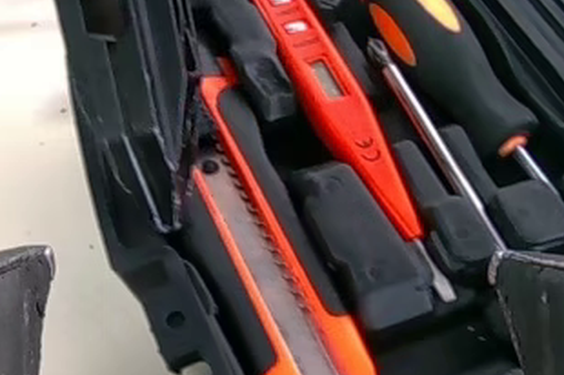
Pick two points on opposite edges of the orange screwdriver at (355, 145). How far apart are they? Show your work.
Real size ≈ 1.6 cm
Edge pixels: (334, 158), (382, 131)
Apparent size = √((382 - 334)² + (158 - 131)²) = 55 px
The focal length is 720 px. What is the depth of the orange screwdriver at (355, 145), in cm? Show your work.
Distance = focal length × real size / apparent size = 720 × 1.6 / 55 = 20.9 cm
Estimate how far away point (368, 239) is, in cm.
19.2
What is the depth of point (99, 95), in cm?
17.6
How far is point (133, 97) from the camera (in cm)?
17.5
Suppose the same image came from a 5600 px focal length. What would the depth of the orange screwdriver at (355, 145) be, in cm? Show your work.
Distance = focal length × real size / apparent size = 5600 × 1.6 / 55 = 162.9 cm
